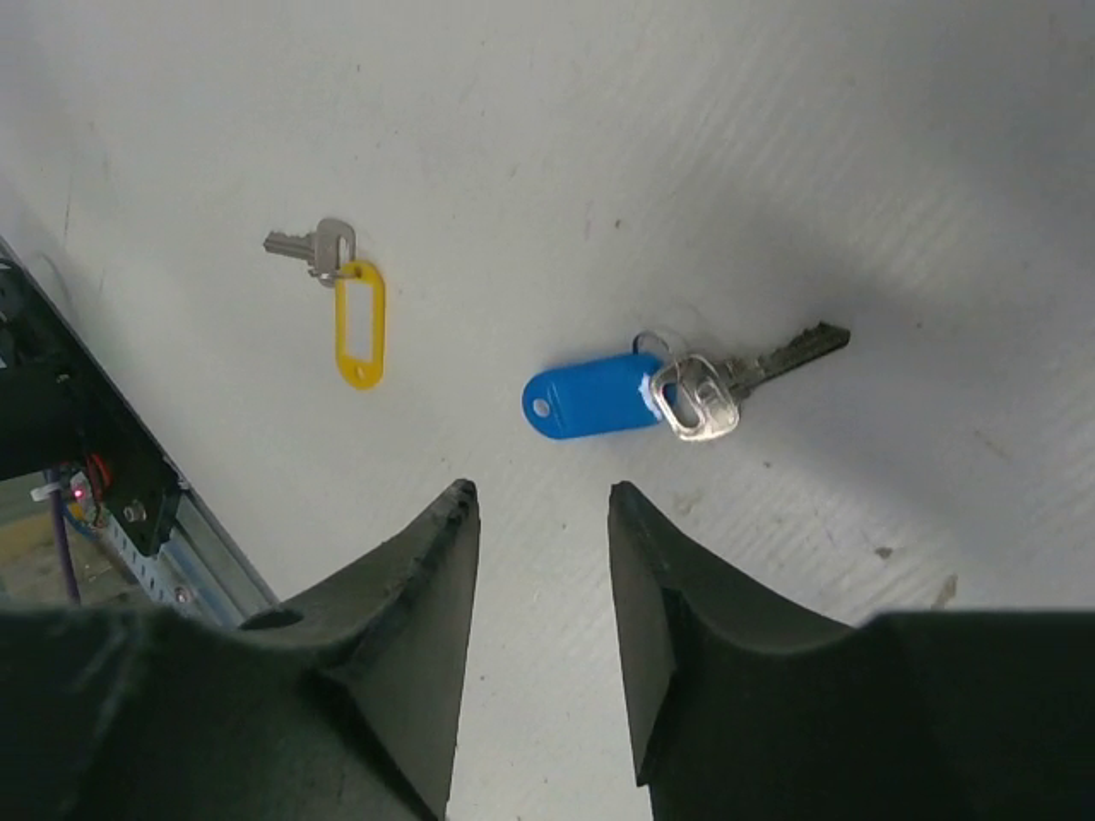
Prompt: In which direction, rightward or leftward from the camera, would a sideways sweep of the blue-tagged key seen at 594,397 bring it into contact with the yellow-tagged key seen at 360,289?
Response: leftward

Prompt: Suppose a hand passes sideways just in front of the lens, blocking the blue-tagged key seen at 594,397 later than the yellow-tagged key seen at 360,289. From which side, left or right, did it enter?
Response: left

